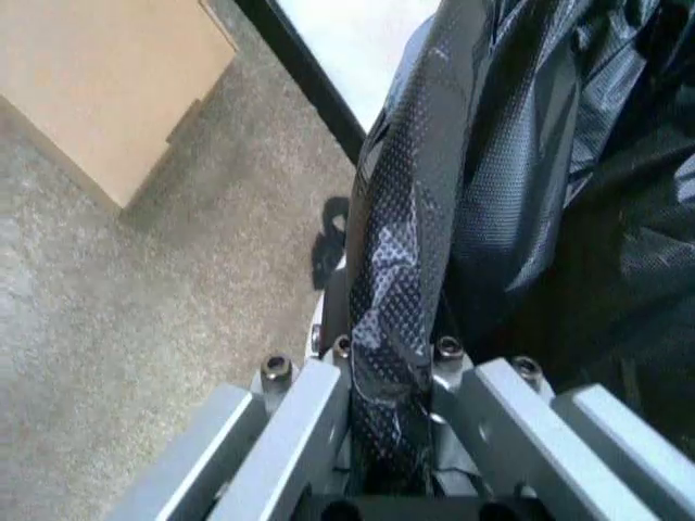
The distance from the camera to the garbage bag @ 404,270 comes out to 9.2 cm.
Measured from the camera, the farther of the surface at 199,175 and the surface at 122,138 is the surface at 199,175.
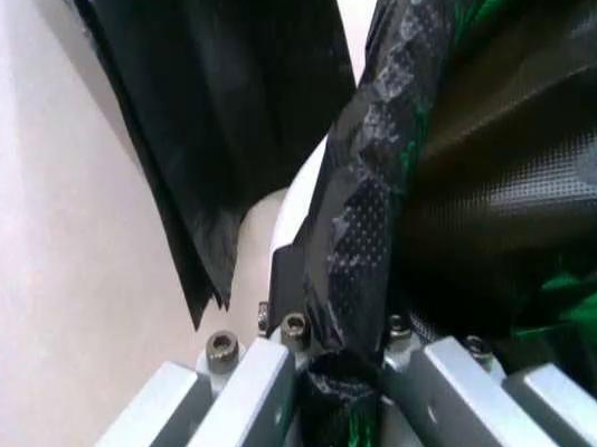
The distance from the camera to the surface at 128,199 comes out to 38.5 cm.
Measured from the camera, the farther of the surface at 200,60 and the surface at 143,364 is the surface at 143,364.
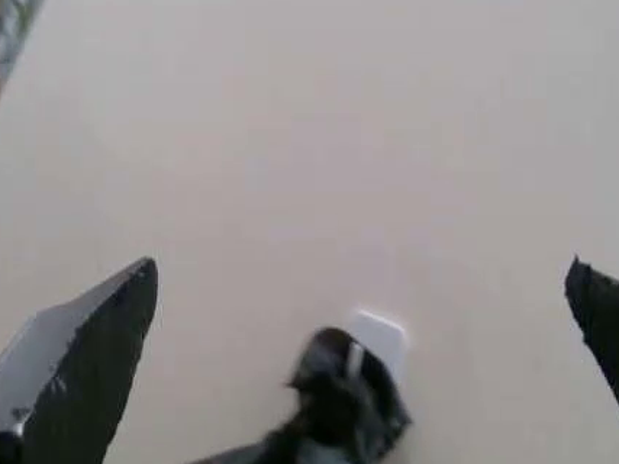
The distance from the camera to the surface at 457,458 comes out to 31.9 cm.
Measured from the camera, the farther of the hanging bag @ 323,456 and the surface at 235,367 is the surface at 235,367.
